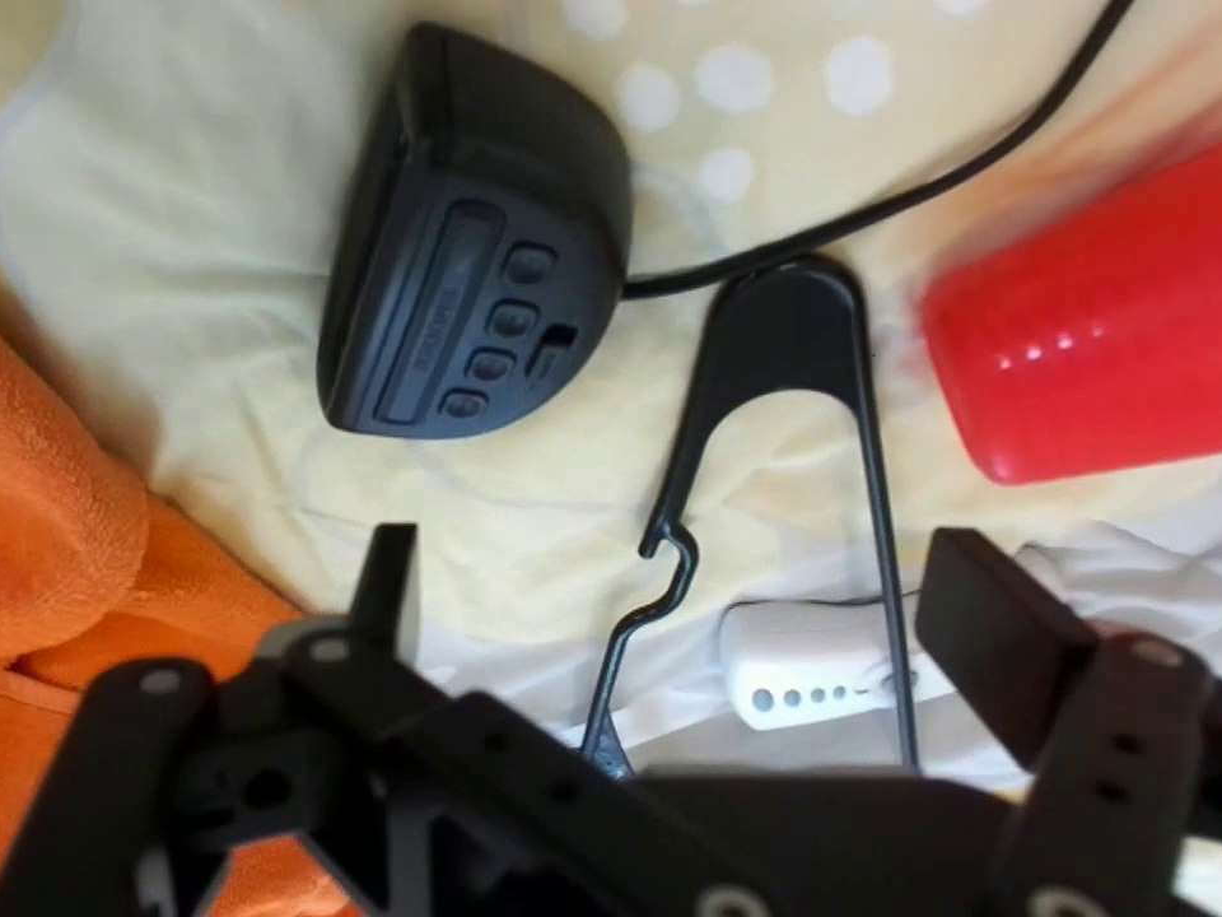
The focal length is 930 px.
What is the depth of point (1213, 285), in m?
0.183
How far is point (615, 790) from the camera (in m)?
0.084
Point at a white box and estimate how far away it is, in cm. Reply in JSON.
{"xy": [816, 664], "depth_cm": 35.7}
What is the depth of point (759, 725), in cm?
39.0
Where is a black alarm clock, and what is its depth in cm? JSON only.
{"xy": [485, 280], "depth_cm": 20.6}
